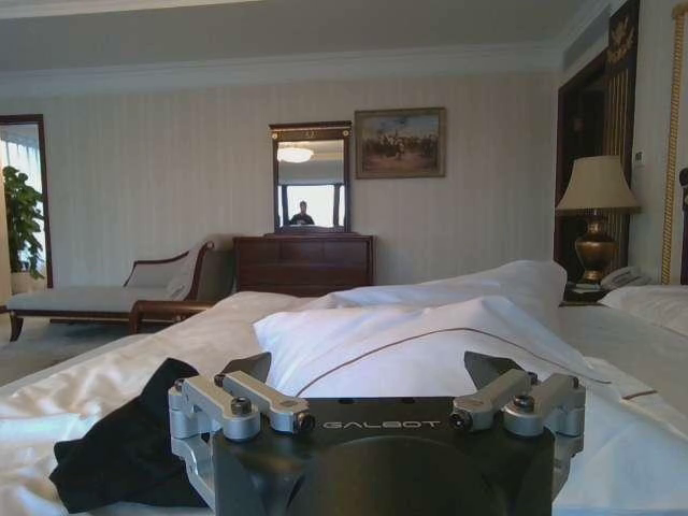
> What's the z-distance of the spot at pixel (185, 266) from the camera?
141.2 in
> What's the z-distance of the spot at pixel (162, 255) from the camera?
159.9 in
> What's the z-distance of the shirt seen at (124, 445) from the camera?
19.8 in
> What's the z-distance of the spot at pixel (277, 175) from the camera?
151.1 in
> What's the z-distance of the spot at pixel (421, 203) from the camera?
147.4 in
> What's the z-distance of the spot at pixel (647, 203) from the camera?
89.0 in
